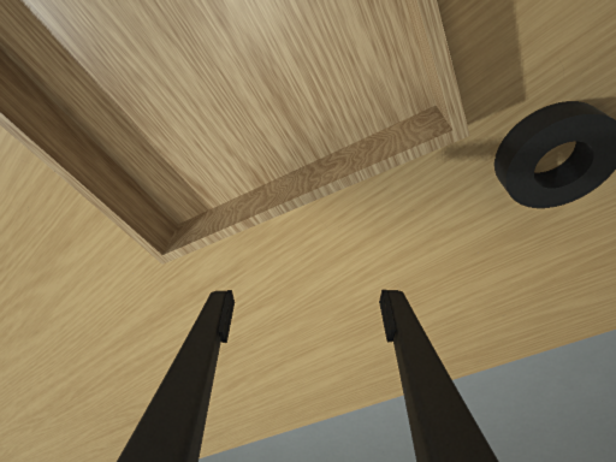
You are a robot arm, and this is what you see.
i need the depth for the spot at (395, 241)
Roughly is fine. 0.27 metres
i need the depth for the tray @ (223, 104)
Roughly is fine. 0.20 metres
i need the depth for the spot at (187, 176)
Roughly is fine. 0.24 metres
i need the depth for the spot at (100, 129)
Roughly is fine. 0.22 metres
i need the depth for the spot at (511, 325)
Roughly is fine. 0.35 metres
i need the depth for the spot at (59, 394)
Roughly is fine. 0.49 metres
